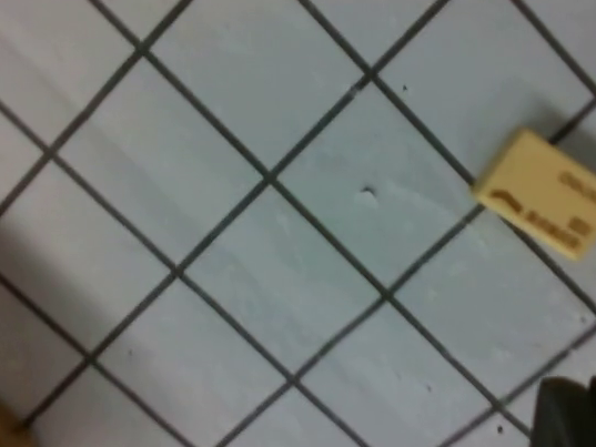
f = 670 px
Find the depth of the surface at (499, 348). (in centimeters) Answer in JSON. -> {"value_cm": 23}
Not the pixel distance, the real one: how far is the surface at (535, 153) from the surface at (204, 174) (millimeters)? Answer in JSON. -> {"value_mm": 105}
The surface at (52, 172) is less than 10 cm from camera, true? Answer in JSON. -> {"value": false}
